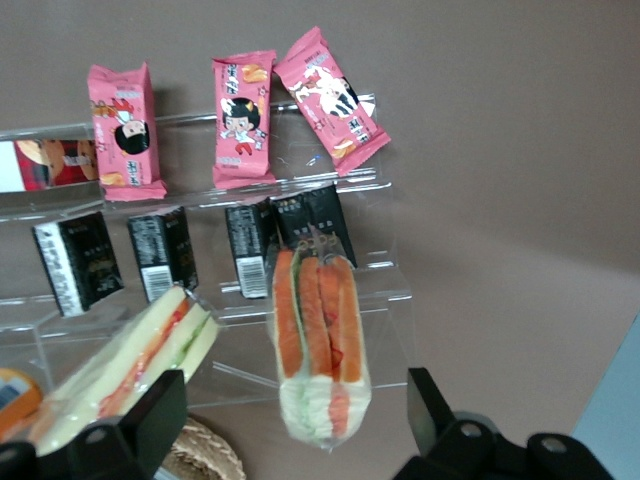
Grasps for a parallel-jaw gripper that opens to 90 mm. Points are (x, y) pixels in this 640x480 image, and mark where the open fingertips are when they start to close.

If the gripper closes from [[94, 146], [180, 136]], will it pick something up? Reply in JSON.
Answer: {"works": true}

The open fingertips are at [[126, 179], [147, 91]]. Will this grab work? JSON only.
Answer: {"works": false, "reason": "too_narrow"}

